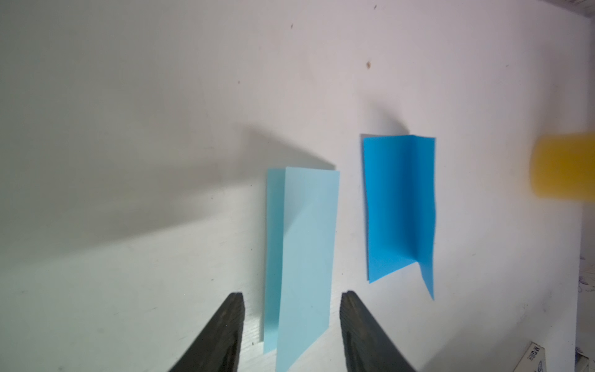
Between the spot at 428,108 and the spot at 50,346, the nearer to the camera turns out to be the spot at 50,346.
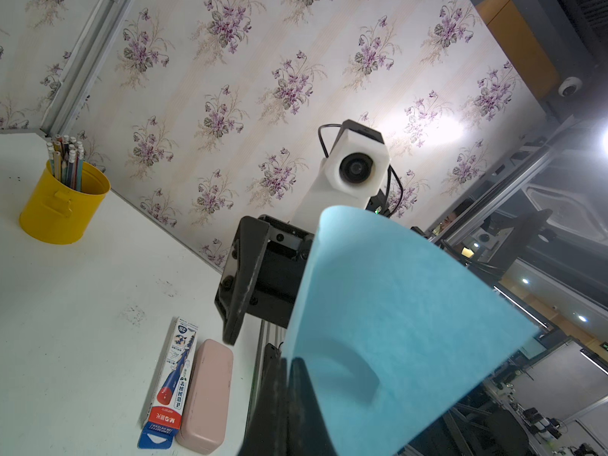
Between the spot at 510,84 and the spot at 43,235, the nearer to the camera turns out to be the spot at 43,235.
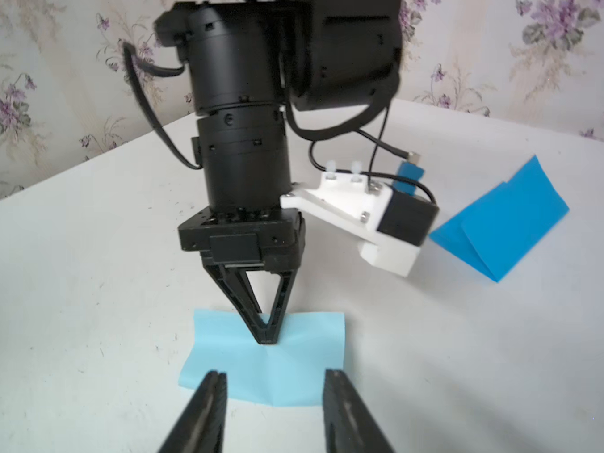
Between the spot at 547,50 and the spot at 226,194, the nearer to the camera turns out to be the spot at 226,194.
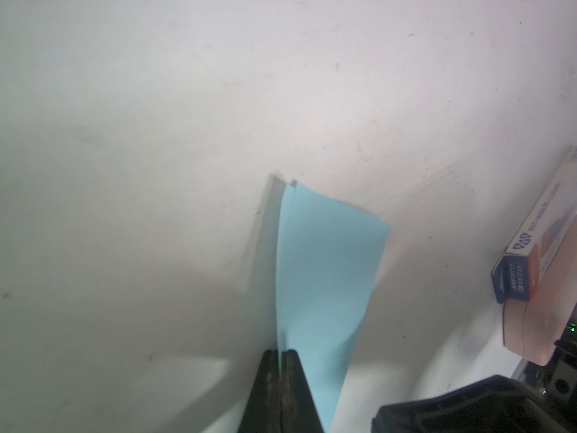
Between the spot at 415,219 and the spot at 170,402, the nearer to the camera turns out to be the spot at 170,402.
